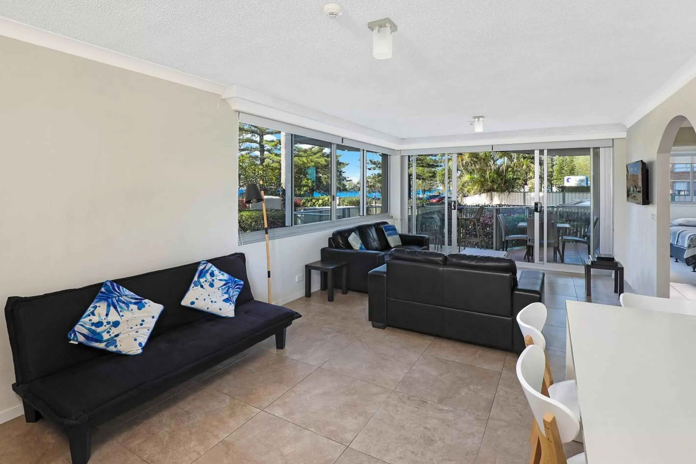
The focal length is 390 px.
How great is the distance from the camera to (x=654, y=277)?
4428 mm

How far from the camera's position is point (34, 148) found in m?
2.54

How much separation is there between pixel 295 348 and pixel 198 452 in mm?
1415

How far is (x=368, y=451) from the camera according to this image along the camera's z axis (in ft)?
6.94

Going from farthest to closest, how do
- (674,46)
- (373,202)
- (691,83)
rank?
(373,202) → (691,83) → (674,46)

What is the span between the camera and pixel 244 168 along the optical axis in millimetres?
4361

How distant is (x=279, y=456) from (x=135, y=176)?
2.39 m

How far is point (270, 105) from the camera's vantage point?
417cm

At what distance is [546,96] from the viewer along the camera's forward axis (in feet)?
13.7

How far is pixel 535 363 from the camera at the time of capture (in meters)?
1.47

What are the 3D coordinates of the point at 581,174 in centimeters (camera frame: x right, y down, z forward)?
(397, -99, 655)

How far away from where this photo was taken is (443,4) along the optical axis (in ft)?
6.97

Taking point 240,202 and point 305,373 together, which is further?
point 240,202

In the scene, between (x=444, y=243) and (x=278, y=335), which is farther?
(x=444, y=243)

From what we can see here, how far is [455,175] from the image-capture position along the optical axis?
25.1ft

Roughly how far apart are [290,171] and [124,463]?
3.66m

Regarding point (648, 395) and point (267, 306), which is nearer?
point (648, 395)

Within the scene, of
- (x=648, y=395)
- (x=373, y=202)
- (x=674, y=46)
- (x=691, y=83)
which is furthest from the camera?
(x=373, y=202)

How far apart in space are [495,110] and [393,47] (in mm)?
2600

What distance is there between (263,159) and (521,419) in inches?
144

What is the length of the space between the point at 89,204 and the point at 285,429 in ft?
6.98

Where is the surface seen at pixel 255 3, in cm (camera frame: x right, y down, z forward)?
(-51, -127, 213)

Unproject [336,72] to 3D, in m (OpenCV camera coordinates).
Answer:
(-0.10, -1.39, 3.34)
